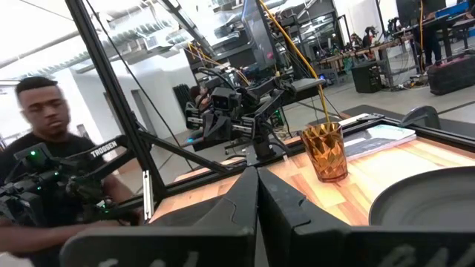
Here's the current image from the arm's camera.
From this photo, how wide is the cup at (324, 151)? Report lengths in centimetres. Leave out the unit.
7.2
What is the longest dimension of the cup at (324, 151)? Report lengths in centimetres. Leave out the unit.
12.7
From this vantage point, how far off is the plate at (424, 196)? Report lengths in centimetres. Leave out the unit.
35.7
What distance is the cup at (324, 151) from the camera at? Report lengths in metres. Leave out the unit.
0.500
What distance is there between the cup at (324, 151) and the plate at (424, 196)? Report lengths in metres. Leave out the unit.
0.183
